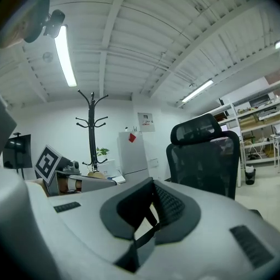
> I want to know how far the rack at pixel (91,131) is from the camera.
27.2 inches
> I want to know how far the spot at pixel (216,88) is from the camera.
70.6 inches
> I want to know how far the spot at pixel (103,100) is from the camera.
86.2 inches
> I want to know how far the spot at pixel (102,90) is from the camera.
74.1 inches
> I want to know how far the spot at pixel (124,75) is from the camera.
67.5 inches
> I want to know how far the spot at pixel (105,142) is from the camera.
79.6 inches
